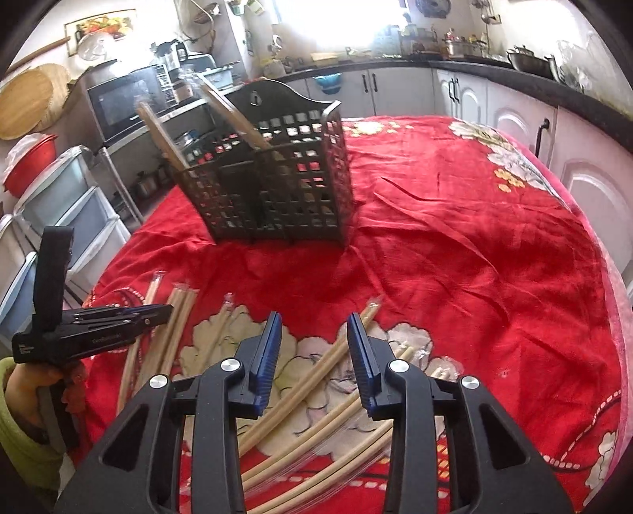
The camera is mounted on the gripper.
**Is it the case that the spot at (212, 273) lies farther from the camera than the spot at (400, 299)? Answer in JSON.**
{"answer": true}

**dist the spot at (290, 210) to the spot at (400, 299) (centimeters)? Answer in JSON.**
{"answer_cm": 12.6}

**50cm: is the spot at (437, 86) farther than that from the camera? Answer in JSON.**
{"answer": true}

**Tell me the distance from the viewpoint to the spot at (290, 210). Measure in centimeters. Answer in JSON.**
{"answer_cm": 22.4}

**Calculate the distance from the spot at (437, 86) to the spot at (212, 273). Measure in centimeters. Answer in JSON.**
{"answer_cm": 156.5}

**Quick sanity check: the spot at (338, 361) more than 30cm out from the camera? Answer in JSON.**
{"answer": false}

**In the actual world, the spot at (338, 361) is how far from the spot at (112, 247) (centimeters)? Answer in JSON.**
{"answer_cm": 95.3}

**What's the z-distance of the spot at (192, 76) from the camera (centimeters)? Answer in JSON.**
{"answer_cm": 14.1}

